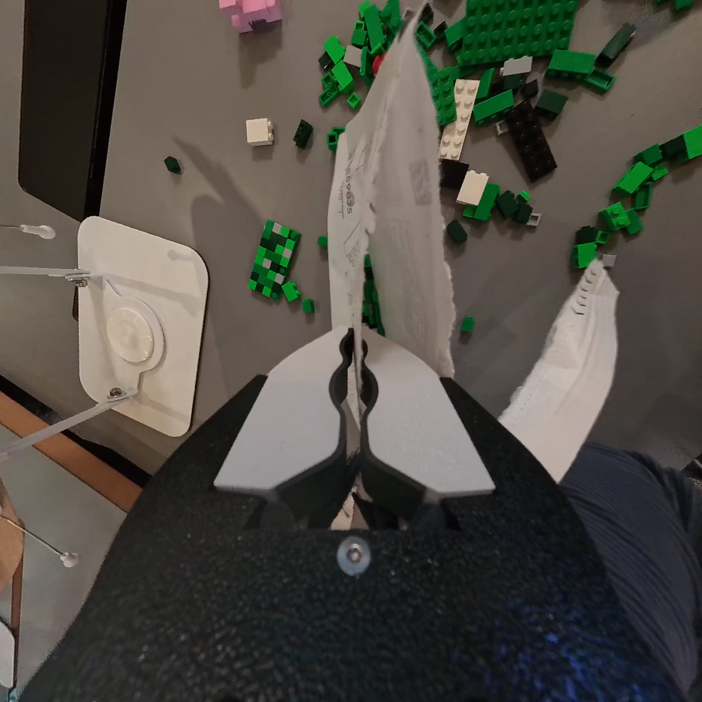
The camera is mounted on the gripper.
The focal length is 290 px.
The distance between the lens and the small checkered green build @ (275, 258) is 11 inches.
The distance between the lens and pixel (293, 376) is 4 inches.
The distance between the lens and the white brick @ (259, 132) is 10 inches.
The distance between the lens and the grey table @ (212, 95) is 10 inches.
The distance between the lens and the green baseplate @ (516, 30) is 7 inches.
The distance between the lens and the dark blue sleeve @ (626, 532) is 7 inches.
